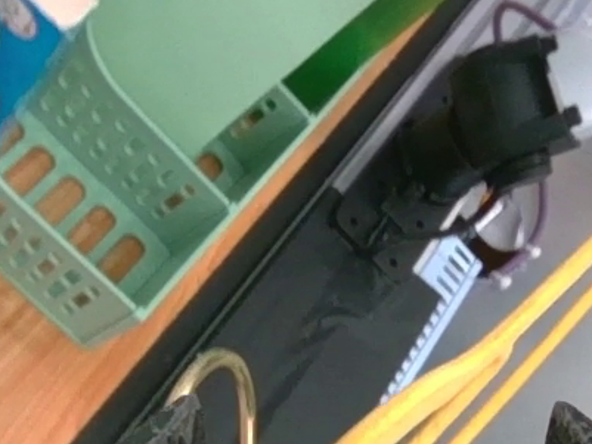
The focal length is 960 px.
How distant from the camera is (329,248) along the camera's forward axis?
654 mm

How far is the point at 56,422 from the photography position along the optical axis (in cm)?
53.3

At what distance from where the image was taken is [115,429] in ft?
1.807

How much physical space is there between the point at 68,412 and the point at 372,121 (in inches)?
12.13

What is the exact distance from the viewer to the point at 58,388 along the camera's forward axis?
1.769ft

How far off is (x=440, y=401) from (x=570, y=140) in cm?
36.9

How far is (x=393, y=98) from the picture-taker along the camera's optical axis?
2.382 ft

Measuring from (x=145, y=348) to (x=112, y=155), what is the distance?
0.375ft

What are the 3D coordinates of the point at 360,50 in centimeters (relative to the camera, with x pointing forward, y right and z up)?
(59.0, 4.1, 10.3)

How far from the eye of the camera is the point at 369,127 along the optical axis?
70.7cm

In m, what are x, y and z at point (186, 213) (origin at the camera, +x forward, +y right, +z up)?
(0.550, -0.060, 0.004)

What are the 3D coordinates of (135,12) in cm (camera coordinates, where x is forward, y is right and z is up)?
(50.0, -7.9, 10.4)

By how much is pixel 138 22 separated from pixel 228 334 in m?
0.199

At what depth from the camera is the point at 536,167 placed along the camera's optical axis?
594 millimetres

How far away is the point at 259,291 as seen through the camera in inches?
24.32

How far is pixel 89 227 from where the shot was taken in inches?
22.57

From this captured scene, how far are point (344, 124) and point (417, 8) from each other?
0.521ft
